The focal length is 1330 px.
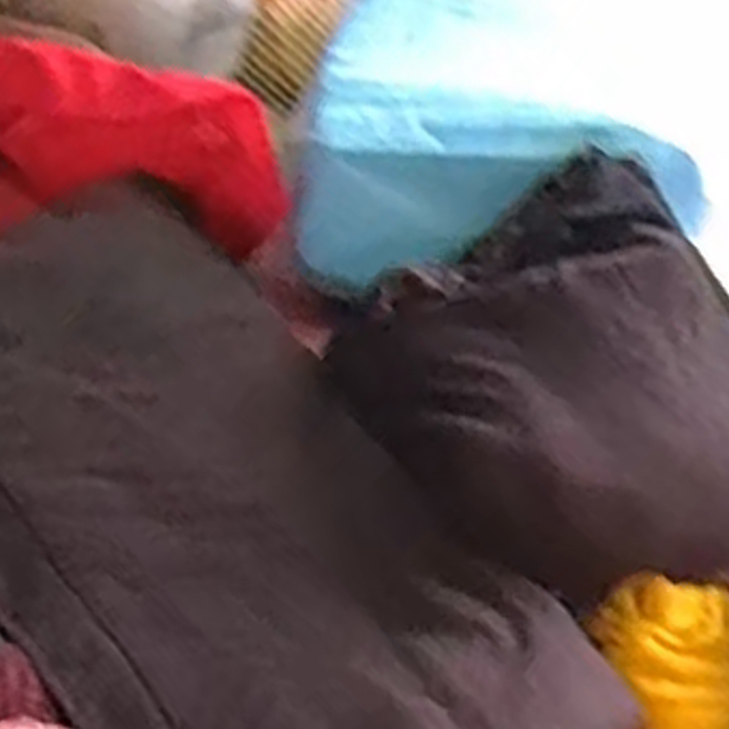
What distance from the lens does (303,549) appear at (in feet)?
2.483

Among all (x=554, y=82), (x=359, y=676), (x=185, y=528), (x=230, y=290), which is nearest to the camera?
(x=359, y=676)

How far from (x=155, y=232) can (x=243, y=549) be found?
0.225 m

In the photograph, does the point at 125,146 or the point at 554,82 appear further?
the point at 554,82

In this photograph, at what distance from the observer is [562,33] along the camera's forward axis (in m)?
0.972

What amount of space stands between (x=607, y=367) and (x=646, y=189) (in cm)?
15.0

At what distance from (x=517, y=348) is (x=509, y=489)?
4.05 inches

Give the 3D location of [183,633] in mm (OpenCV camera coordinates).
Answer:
(-98, 146, 712)

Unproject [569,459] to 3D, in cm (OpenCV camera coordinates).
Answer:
(10.9, 5.1, 71.5)

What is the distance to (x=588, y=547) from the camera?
740 millimetres

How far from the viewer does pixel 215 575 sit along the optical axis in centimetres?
74.3

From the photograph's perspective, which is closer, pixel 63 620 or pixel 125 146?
pixel 63 620

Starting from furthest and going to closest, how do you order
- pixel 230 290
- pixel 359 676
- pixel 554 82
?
pixel 554 82
pixel 230 290
pixel 359 676

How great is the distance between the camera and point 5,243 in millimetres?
830

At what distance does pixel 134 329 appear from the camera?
2.697 ft

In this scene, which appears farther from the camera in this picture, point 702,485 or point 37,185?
point 37,185

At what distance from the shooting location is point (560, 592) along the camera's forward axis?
757mm

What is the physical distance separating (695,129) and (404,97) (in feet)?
0.840

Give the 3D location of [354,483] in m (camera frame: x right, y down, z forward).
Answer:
(-0.006, 0.070, 0.775)

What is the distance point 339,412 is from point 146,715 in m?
0.221

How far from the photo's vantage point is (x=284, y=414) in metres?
0.808

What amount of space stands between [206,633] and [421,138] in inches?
13.93

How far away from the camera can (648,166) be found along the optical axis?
2.935 feet
